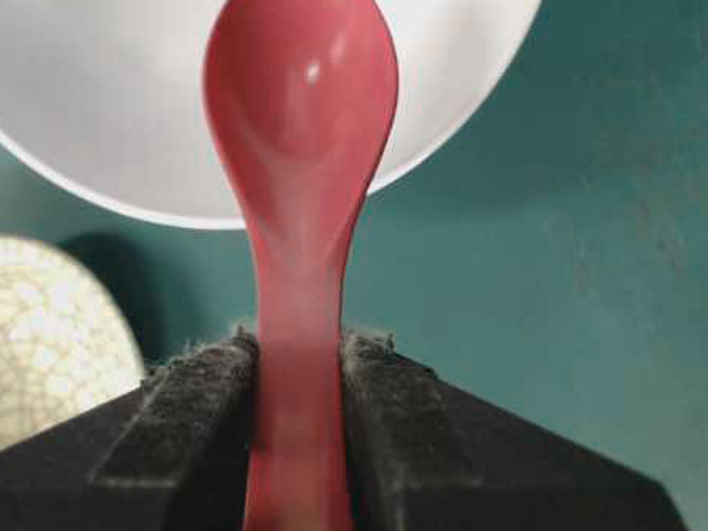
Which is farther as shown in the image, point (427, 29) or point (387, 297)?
point (387, 297)

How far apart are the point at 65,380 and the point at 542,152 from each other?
0.150 meters

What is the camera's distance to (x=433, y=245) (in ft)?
0.934

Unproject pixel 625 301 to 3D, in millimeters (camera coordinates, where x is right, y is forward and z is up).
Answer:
(74, 285, -10)

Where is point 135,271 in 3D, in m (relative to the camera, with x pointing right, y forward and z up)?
(-0.063, 0.293, -0.002)

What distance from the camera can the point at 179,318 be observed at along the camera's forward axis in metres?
0.296

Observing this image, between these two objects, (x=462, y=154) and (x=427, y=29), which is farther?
(x=462, y=154)

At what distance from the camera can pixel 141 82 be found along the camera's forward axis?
0.824 ft

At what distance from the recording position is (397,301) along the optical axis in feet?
0.952

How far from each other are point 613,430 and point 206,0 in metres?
0.163

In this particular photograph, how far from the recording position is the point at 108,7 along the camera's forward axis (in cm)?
25.5

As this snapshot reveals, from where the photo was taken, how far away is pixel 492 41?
0.219 metres

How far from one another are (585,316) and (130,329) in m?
0.130

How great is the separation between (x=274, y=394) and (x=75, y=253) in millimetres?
155

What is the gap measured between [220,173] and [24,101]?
47mm

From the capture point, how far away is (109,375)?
0.956ft

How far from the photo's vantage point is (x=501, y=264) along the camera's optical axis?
0.285 m

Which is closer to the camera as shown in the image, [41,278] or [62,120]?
[62,120]

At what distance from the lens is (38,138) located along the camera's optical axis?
0.229m

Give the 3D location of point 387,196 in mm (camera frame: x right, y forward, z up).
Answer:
(9, 281, 19)

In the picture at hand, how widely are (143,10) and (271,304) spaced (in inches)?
5.00
